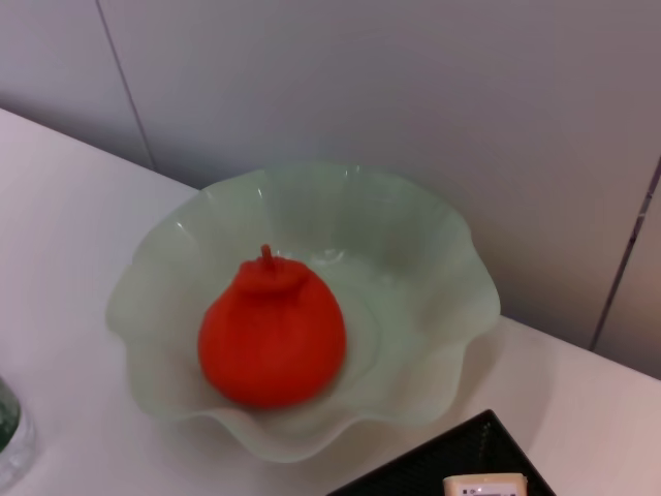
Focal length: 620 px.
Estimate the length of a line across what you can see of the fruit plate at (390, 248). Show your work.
Actual size ≈ 20.6 cm
Edge pixels: (127, 359), (479, 256)
Size in pixels = √((479 − 127)² + (359 − 256)²) = 367 px
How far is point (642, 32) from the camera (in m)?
0.28
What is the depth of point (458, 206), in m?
0.41
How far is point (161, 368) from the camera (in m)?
0.35
